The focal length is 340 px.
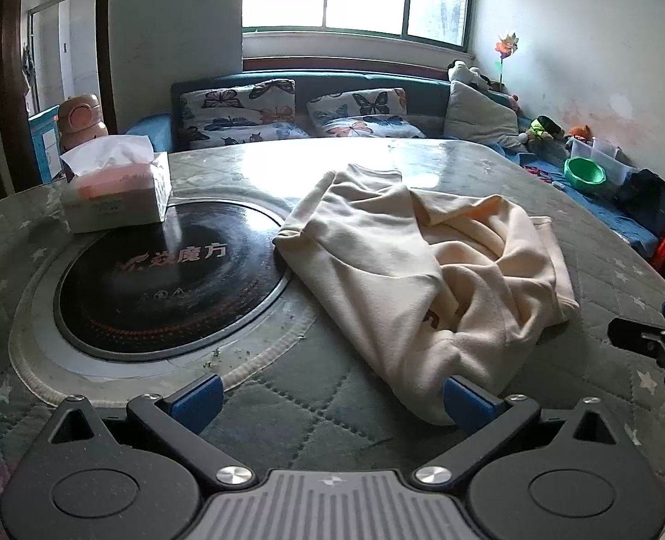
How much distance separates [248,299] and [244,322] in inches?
0.93

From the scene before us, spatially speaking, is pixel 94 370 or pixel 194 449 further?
pixel 94 370

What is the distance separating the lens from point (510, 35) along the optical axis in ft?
5.786

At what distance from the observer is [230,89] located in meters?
1.507

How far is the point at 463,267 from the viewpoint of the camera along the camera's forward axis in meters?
0.220

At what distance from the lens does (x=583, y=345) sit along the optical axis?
0.212 metres

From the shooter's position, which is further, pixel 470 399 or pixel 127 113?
pixel 127 113

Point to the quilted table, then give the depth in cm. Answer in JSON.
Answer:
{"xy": [309, 408], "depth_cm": 17.2}

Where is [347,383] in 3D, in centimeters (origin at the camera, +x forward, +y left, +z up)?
(18.7, -0.8, -6.4)

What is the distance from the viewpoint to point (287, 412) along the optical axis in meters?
0.170

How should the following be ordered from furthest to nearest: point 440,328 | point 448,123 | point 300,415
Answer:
point 448,123 > point 440,328 > point 300,415

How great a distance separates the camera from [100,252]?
292 mm

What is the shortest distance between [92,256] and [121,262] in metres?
0.045

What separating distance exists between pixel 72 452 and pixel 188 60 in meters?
2.004

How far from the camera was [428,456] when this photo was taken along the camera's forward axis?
150 millimetres

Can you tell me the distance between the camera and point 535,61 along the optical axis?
6.071ft

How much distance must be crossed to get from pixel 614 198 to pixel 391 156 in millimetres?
1673

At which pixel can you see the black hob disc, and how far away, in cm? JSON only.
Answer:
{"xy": [166, 284], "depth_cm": 25.7}

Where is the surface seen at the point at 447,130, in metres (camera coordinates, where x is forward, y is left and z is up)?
(1.956, -0.720, 0.891)
